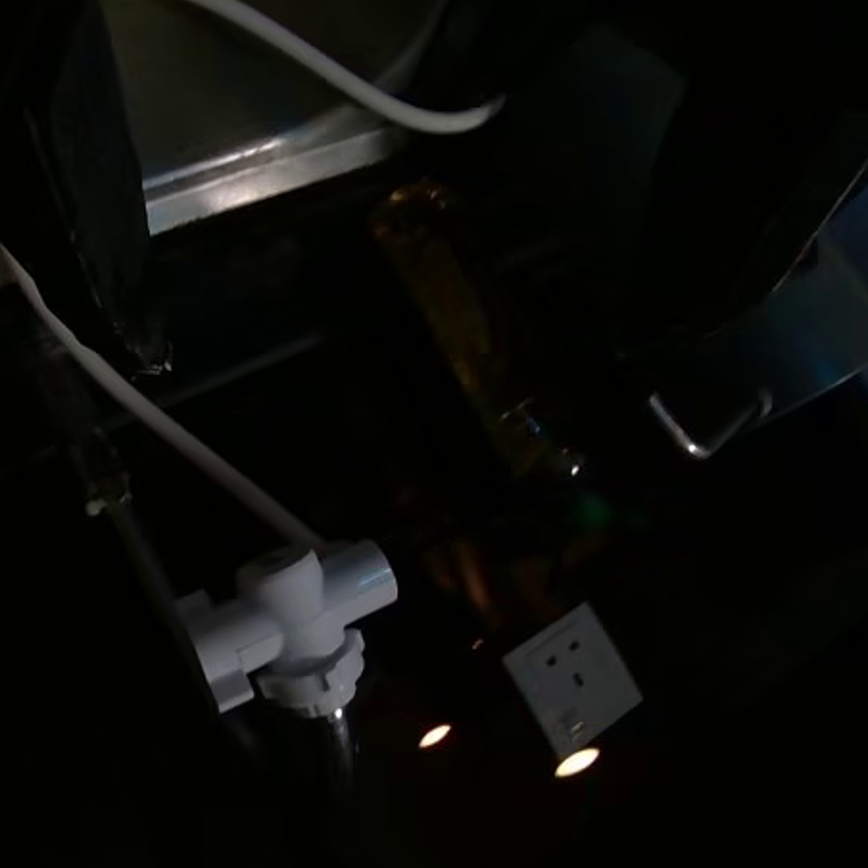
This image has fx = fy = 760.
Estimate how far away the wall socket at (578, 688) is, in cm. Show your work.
Real size ≈ 7.8 cm
Edge pixels: (545, 630), (602, 730)
Apparent size = √((602 - 545)² + (730 - 630)²) = 115 px
Depth = focal length × real size / apparent size = 760 × 7.8 / 115 = 51.5 cm
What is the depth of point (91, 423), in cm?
41.8
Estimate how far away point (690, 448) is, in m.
0.33
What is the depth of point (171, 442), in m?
0.40
